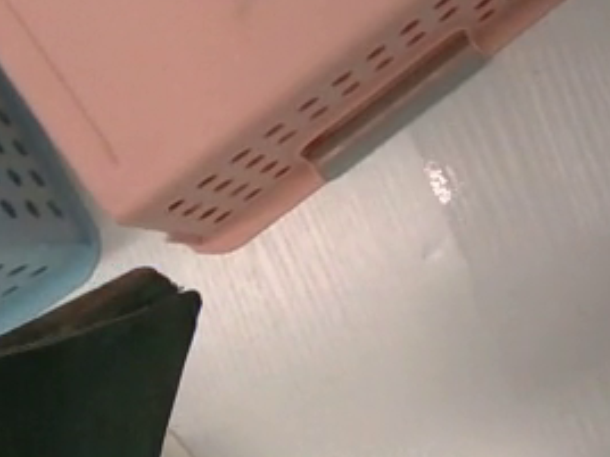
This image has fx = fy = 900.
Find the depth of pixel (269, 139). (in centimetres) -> 31.2 centimetres
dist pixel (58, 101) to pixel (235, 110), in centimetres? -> 5.8 centimetres
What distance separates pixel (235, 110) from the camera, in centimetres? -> 29.2 centimetres
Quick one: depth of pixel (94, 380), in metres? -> 0.120 metres
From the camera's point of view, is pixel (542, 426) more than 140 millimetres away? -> yes
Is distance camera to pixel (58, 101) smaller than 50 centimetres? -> yes
